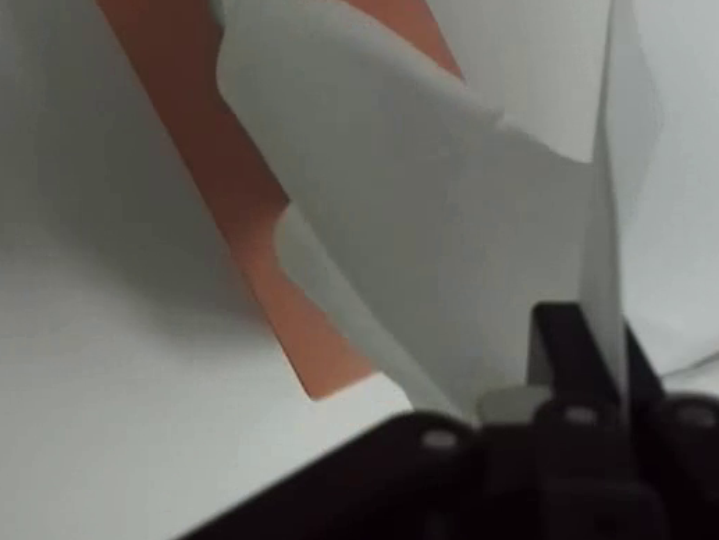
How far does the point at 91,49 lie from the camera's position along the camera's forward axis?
0.54 metres

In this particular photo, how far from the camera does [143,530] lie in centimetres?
57.9

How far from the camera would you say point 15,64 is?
54.2 centimetres

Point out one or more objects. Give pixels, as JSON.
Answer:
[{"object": "tissue", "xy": [408, 145]}]

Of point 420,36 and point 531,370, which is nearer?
point 531,370

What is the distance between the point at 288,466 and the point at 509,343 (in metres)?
0.39

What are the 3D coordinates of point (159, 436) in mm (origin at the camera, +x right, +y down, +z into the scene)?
(-110, 92, 568)

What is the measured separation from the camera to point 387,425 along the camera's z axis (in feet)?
0.41

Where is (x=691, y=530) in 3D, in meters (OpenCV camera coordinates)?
(0.037, 0.029, 0.112)

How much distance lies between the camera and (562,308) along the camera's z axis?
0.17 m

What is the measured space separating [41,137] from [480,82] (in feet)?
0.77

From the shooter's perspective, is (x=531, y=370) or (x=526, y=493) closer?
(x=526, y=493)

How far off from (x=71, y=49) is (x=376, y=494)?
0.47m

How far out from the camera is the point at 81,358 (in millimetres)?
565

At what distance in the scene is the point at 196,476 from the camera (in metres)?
0.57

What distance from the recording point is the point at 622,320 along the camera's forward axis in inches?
5.84

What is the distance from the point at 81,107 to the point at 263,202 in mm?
177
